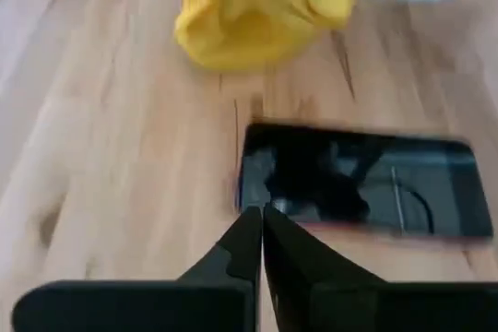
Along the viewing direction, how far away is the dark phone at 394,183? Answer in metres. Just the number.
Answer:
0.197
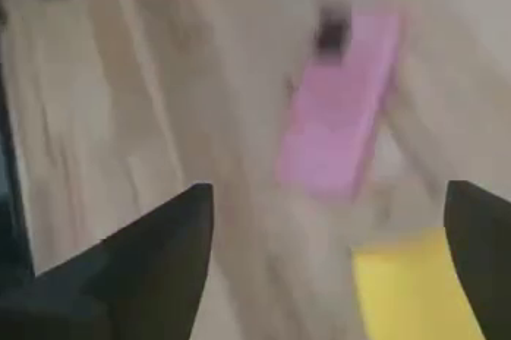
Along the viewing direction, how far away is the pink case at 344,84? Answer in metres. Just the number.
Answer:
0.367
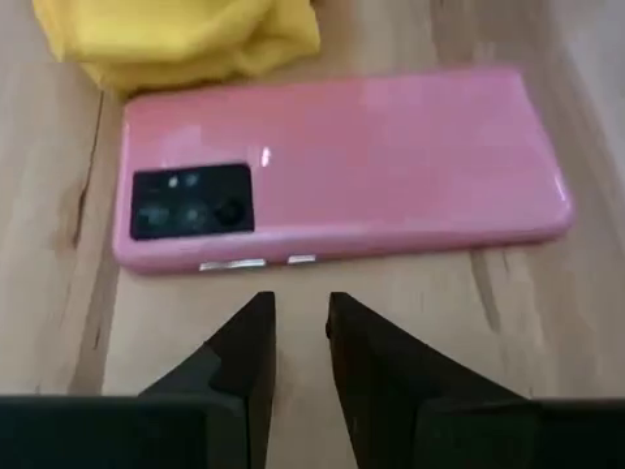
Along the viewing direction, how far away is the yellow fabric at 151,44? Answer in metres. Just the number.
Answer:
0.149
